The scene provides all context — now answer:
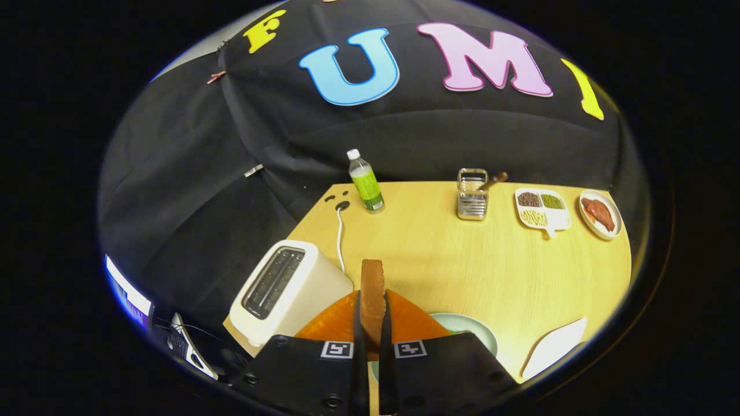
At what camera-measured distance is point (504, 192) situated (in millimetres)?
472

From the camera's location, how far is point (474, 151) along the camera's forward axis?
1.683 ft

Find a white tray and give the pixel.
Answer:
(555, 346)

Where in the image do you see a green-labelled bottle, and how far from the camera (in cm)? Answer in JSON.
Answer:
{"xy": [365, 182], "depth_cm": 50.6}

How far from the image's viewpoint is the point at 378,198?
0.550m

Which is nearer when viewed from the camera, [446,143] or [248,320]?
[248,320]

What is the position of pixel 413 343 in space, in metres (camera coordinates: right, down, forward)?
(0.017, 0.067, 0.066)

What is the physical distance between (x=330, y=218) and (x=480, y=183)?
1.554 feet

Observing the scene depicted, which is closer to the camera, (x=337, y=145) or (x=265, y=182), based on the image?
(x=337, y=145)

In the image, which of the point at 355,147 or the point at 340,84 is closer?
the point at 340,84

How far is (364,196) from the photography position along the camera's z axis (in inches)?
21.32

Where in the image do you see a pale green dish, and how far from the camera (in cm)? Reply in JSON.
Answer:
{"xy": [480, 329], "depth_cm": 21.1}

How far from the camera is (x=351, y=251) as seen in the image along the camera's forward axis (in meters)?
0.470

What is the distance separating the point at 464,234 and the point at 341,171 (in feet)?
1.935

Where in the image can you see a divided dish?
(542, 210)

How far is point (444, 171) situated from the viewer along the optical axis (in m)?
0.614

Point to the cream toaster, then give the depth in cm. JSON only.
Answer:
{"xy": [286, 292], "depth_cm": 20.5}

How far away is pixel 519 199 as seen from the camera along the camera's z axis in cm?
41.1

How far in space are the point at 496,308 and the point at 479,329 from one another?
65 mm

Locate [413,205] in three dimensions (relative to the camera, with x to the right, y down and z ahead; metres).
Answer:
(0.110, -0.032, 0.548)

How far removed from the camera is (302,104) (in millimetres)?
574

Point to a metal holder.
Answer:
[472, 195]

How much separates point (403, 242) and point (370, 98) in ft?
1.680
